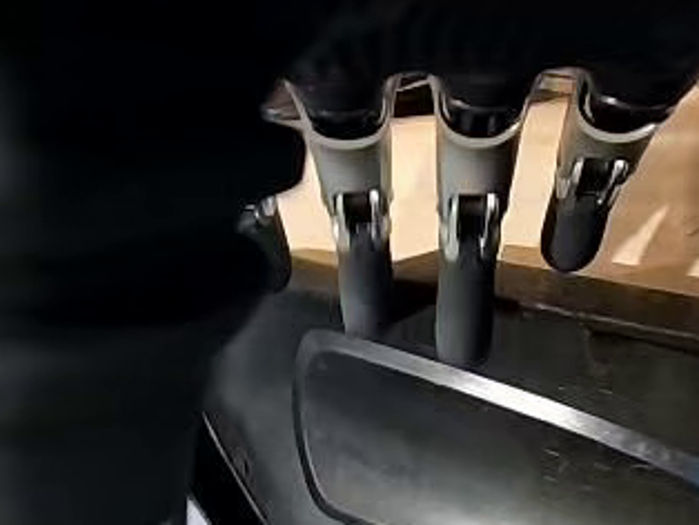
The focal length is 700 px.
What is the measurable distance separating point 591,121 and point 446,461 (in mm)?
141

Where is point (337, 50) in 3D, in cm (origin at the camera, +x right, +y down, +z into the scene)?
(-0.1, -2.0, 7.4)

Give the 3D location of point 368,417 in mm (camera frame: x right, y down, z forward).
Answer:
(7, 58, 259)

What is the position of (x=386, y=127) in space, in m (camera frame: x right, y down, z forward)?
(0.008, -0.026, 0.147)

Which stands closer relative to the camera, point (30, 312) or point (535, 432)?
point (30, 312)

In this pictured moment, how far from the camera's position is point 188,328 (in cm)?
6.2

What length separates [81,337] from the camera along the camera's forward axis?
57 mm

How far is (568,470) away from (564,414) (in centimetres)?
1.9

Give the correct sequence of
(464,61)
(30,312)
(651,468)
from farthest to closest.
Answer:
1. (651,468)
2. (464,61)
3. (30,312)

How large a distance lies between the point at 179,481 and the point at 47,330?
2.4 cm

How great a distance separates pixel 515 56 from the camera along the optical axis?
0.261 ft

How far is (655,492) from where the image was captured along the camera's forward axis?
0.18 meters

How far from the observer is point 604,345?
183 mm

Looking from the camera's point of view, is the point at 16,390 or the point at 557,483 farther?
the point at 557,483

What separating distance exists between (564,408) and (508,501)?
0.147ft

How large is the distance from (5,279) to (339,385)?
0.711 ft

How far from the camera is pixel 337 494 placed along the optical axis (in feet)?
0.92

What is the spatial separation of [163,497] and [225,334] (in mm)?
19

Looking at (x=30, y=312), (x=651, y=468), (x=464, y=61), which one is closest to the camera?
(x=30, y=312)

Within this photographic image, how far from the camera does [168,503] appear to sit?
0.234ft

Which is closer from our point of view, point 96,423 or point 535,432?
point 96,423

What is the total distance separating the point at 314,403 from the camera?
278mm

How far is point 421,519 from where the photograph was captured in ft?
0.82
